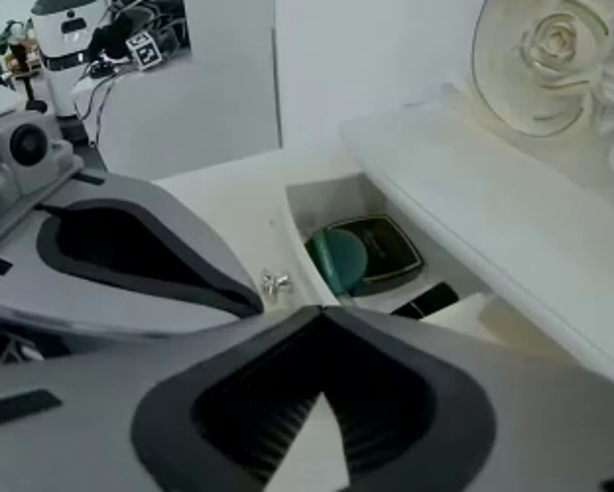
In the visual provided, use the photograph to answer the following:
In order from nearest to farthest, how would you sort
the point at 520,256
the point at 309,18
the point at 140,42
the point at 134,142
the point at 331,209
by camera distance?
the point at 520,256 → the point at 331,209 → the point at 309,18 → the point at 140,42 → the point at 134,142

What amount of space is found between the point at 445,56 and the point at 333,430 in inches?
14.38

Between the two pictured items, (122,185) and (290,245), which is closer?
(122,185)

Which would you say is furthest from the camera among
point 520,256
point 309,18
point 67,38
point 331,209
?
point 67,38

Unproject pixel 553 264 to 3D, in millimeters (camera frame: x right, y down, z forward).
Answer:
(137, 19, 141)

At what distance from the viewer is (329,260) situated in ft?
0.71

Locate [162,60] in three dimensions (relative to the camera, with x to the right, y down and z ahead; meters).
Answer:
(-0.419, -0.490, 0.677)

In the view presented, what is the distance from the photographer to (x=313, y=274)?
0.551 ft

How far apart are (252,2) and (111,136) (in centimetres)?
56.1

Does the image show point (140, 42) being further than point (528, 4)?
Yes

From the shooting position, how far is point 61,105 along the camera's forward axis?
5.044 ft

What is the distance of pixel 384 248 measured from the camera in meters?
0.24

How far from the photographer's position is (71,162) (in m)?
0.12

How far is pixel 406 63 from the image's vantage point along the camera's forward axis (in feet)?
1.08

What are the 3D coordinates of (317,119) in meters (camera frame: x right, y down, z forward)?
(0.023, -0.295, 0.653)

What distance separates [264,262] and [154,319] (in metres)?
0.18

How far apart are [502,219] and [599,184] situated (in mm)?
93

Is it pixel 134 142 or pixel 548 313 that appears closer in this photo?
pixel 548 313

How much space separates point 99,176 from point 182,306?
0.09 meters

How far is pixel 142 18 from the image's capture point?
65.5cm

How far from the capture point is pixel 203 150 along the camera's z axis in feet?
2.92

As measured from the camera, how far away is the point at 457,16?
0.23 m

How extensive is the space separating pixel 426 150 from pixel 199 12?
2.485ft
